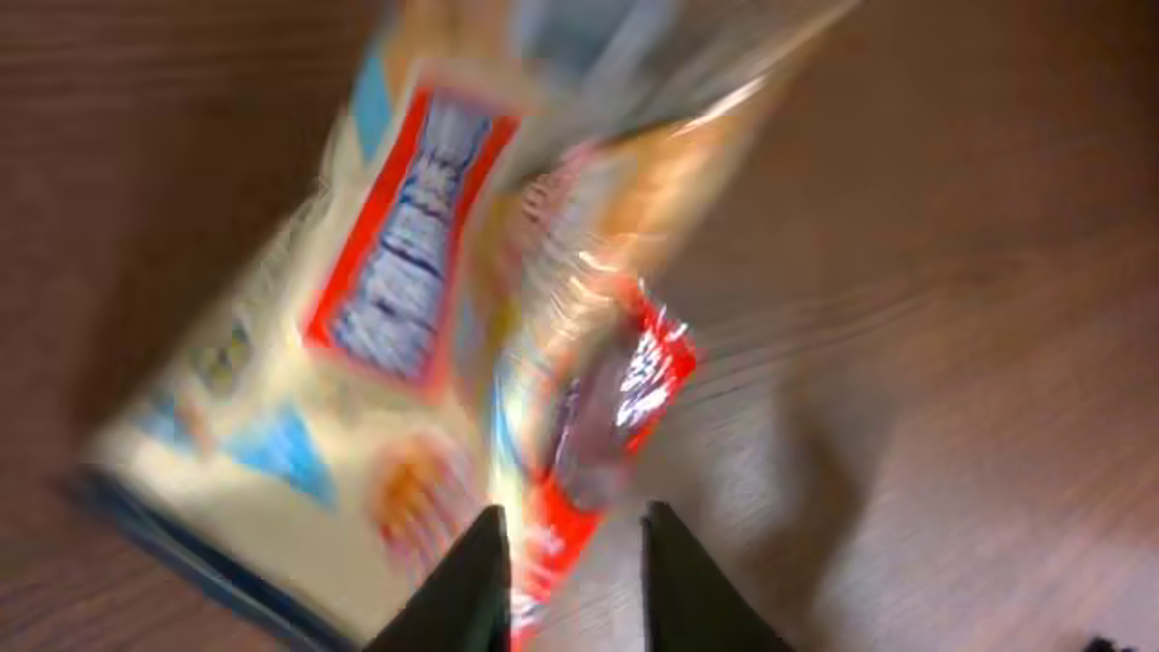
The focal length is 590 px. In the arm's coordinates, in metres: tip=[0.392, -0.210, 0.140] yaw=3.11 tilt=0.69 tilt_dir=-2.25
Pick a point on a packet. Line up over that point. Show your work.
Packet: pixel (431, 319)
Going straight down, the gripper lands at: (414, 445)
Gap right in the picture ≈ 0.004 m
Gap up in the picture ≈ 0.046 m
Picture right, in the arm's axes = (cos(yaw), sin(yaw)) = (cos(3.11), sin(3.11)) = (-1.000, 0.032)
Picture up, in the arm's axes = (-sin(yaw), cos(yaw)) = (-0.032, -1.000)
Move = gap right · picture right + gap up · picture up = 0.004 · (-1.000, 0.032) + 0.046 · (-0.032, -1.000) = (-0.005, -0.046) m
Target = tip + move = (0.392, -0.210) + (-0.005, -0.046) = (0.387, -0.256) m
Length of the move = √((-0.005)² + (-0.046)²) = 0.046 m
Lined up before the move (within 0.02 m)? 0.046 ≥ 0.02, so no
